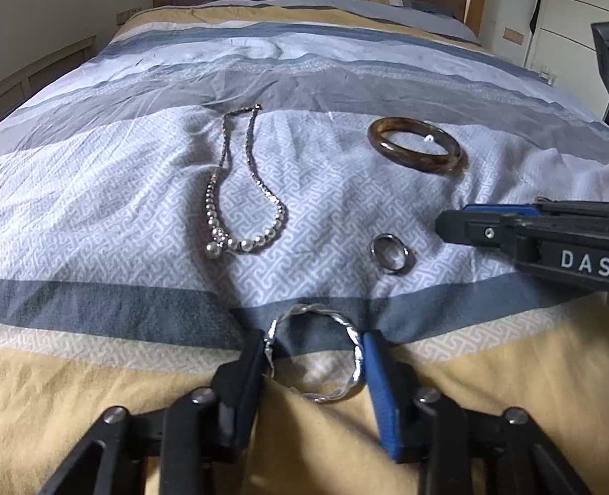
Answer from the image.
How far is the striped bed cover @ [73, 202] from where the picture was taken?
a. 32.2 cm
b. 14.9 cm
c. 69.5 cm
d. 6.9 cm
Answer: b. 14.9 cm
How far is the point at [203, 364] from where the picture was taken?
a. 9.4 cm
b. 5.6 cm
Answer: a. 9.4 cm
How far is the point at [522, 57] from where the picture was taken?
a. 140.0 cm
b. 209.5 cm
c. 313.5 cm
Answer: a. 140.0 cm
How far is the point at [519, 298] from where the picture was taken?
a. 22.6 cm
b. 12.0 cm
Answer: b. 12.0 cm
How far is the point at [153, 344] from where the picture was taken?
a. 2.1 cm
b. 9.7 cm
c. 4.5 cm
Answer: b. 9.7 cm
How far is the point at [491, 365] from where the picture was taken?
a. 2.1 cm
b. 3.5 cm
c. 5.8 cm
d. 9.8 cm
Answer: d. 9.8 cm
